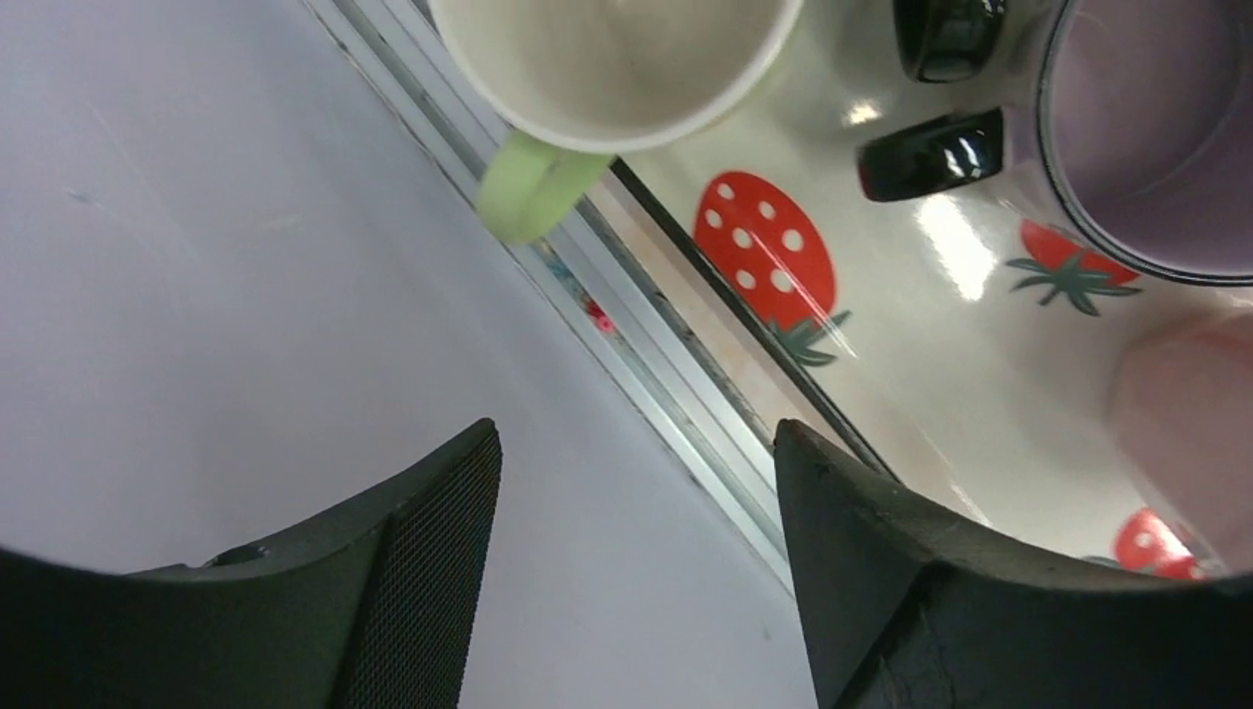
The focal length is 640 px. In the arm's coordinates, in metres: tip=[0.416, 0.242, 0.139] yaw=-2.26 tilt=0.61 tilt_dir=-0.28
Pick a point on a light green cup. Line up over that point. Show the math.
Light green cup: at (602, 114)
Going straight down, the gripper lands at: (710, 321)
Gap right in the picture ≈ -0.014 m
Gap up in the picture ≈ 0.072 m
Picture right, in the arm's axes = (cos(yaw), sin(yaw)) = (cos(-2.26), sin(-2.26)) = (-0.636, -0.772)
Picture up, in the arm's axes = (-sin(yaw), cos(yaw)) = (0.772, -0.636)
Move = gap right · picture right + gap up · picture up = -0.014 · (-0.636, -0.772) + 0.072 · (0.772, -0.636) = (0.064, -0.035) m
Target = tip + move = (0.416, 0.242) + (0.064, -0.035) = (0.480, 0.207) m
Length of the move = √(0.064² + (-0.035)²) = 0.073 m
Lined up to begin with (within 0.02 m)? 0.073 ≥ 0.02, so no
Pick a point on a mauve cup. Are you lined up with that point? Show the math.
Mauve cup: at (1111, 146)
Going straight down, the gripper lands at: (710, 321)
Gap right in the picture ≈ 0.126 m
Gap up in the picture ≈ 0.066 m
Picture right, in the arm's axes = (cos(yaw), sin(yaw)) = (cos(-2.26), sin(-2.26)) = (-0.636, -0.772)
Picture up, in the arm's axes = (-sin(yaw), cos(yaw)) = (0.772, -0.636)
Move = gap right · picture right + gap up · picture up = 0.126 · (-0.636, -0.772) + 0.066 · (0.772, -0.636) = (-0.029, -0.139) m
Target = tip + move = (0.416, 0.242) + (-0.029, -0.139) = (0.387, 0.103) m
Length of the move = √((-0.029)² + (-0.139)²) = 0.142 m
Lined up (within 0.02 m)? 0.142 ≥ 0.02, so no
